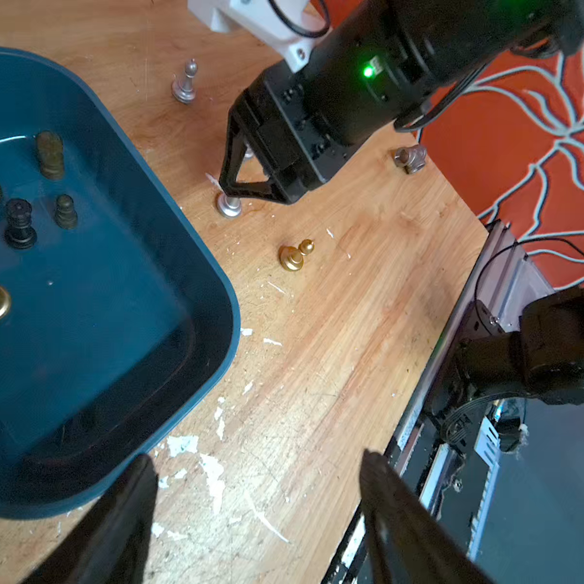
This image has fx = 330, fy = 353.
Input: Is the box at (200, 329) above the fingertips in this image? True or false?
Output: true
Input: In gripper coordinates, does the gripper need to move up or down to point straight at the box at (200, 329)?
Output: down
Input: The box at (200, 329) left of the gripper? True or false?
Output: true
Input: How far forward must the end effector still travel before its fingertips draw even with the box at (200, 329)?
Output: 155 mm
